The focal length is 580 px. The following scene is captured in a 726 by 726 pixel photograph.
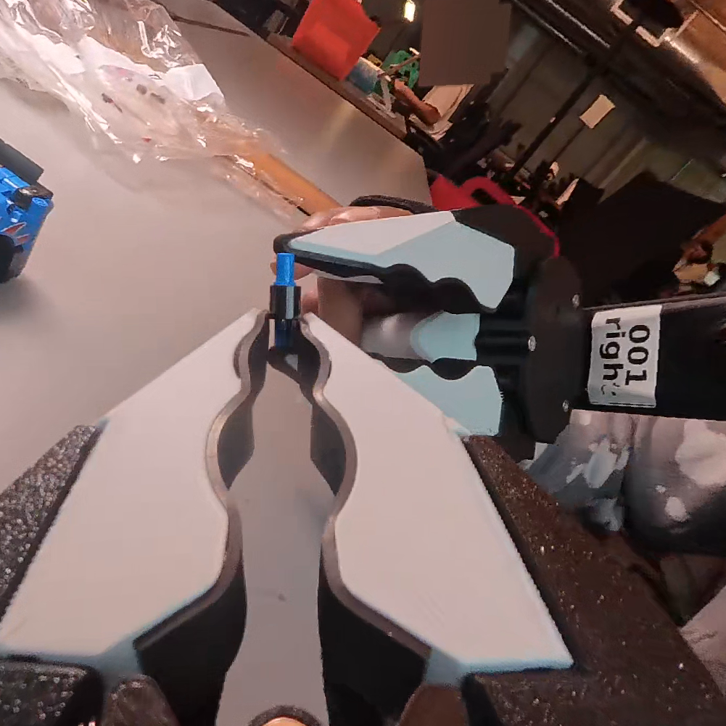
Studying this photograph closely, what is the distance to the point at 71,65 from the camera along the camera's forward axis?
0.491 m

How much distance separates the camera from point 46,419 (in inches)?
9.42

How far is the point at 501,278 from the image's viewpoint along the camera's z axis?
0.714 feet

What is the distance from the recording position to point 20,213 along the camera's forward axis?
0.269m

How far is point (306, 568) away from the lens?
0.902 ft

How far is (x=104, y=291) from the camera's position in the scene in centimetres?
33.8

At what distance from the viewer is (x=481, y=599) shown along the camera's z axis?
7.2 centimetres

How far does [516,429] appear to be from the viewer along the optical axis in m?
0.231

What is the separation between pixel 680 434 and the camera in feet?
1.370
